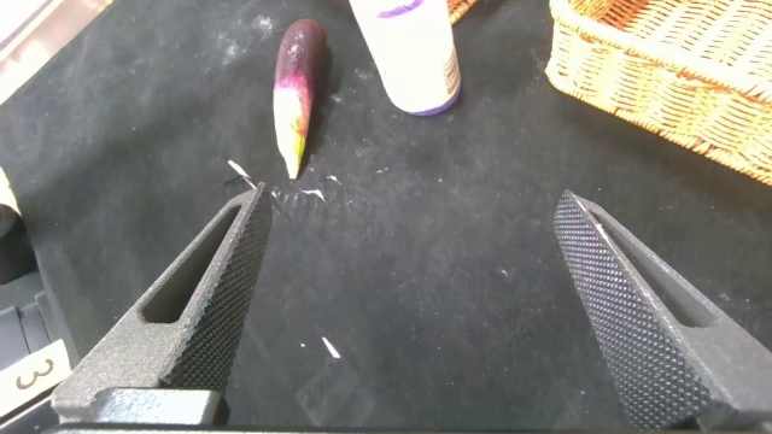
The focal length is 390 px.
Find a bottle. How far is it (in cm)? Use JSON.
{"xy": [403, 24], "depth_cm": 25.9}
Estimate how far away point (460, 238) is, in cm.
29.0
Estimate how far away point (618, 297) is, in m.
0.09
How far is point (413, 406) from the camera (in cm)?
25.5
